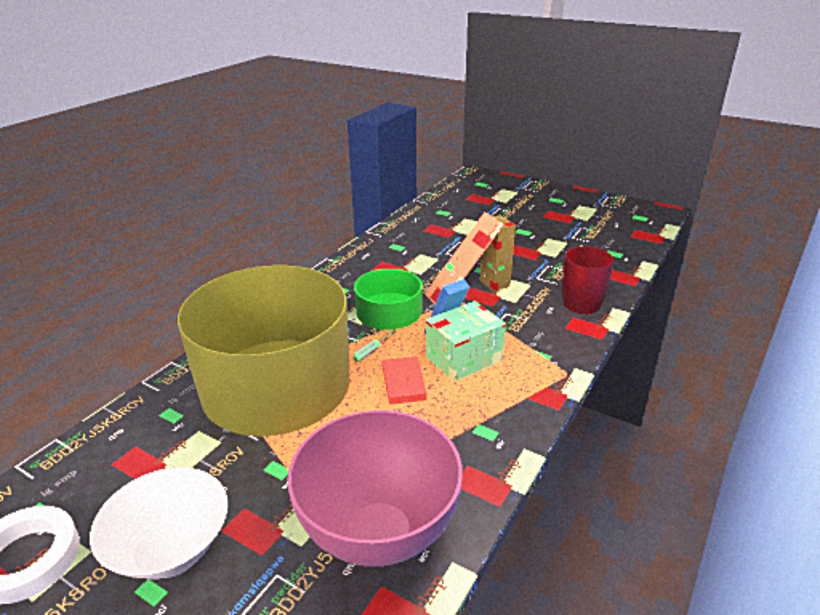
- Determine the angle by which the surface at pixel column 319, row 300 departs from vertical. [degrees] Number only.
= 1
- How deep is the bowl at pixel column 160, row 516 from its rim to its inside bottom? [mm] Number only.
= 54
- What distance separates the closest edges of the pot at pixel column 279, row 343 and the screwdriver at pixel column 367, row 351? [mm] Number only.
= 13
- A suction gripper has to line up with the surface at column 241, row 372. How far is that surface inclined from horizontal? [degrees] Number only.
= 89
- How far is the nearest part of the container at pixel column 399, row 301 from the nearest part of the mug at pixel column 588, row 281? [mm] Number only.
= 260
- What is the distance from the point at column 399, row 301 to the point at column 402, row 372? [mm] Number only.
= 149
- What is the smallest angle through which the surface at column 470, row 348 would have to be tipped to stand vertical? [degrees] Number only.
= 1
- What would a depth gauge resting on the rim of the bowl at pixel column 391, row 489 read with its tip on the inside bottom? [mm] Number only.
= 102
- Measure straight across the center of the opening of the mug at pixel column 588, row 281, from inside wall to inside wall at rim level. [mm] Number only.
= 78
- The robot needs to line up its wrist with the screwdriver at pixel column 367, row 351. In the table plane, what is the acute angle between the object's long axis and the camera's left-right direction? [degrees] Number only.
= 51
